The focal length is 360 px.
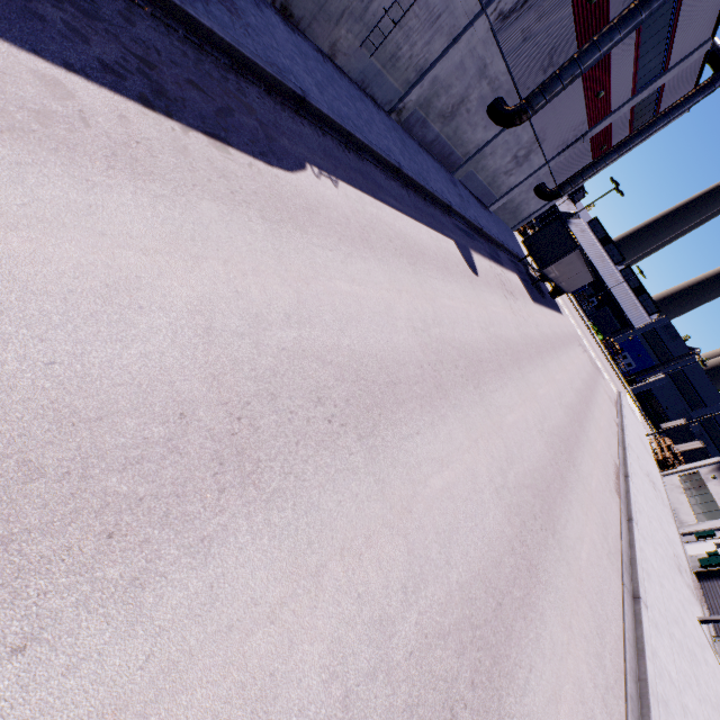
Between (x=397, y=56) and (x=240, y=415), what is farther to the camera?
(x=397, y=56)

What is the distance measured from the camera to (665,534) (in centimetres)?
1791

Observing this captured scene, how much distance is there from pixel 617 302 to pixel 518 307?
6107cm

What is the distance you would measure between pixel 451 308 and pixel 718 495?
28.6 m

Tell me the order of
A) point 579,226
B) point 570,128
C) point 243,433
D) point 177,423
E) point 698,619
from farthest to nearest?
point 579,226 > point 570,128 > point 698,619 > point 243,433 > point 177,423

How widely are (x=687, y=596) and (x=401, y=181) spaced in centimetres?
2030

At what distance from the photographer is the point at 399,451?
5.48 m

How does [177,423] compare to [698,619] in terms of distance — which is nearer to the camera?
[177,423]

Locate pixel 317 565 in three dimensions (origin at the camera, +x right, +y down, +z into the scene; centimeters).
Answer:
(-42, 205, 359)

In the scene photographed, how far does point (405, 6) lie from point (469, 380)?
534 inches

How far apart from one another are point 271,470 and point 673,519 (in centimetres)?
3129

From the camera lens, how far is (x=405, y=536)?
4.71 meters

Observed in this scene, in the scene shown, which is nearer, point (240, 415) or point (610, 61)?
point (240, 415)

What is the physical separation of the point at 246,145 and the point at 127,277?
4.18 metres

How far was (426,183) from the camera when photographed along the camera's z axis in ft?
50.3

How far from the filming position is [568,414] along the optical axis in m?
15.8

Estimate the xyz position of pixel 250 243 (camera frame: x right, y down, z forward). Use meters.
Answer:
(-1.59, -1.68, 5.20)

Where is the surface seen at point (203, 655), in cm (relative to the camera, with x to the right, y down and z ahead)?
(-113, 213, 260)

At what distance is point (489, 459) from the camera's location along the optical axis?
7.71 metres

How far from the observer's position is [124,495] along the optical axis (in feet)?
8.86

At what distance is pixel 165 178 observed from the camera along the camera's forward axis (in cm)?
458

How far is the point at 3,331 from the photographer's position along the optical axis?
104 inches

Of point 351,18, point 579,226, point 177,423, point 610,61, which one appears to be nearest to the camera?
point 177,423
